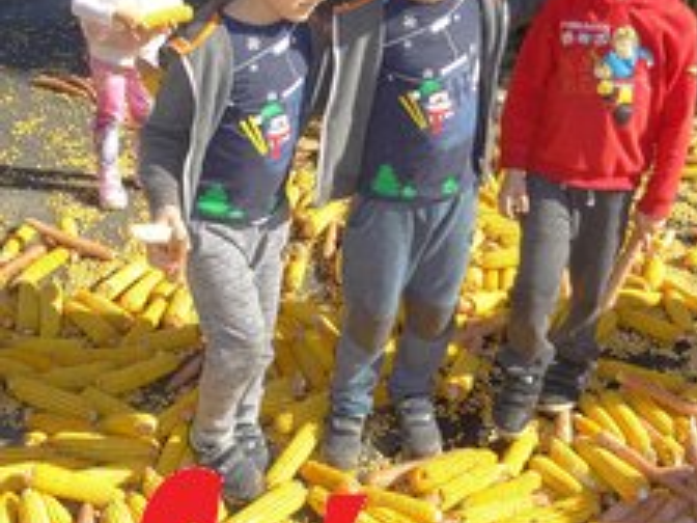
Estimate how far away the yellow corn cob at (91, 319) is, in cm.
444.1
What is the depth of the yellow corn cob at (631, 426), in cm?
401.6
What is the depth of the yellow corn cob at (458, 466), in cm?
367.8
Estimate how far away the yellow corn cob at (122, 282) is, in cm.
478.5
